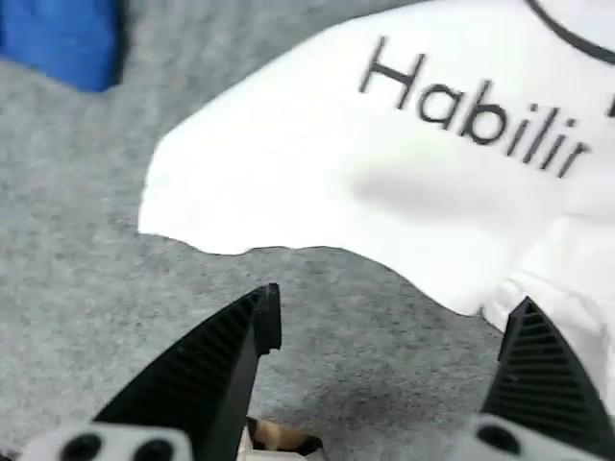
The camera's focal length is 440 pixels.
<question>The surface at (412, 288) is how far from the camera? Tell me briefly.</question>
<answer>The surface at (412, 288) is at a depth of 0.204m.</answer>
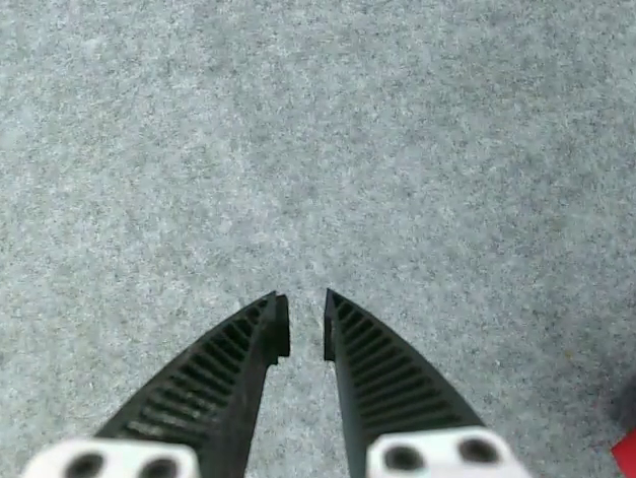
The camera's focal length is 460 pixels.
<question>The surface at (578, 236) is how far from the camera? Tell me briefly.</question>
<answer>The surface at (578, 236) is at a depth of 0.261m.</answer>
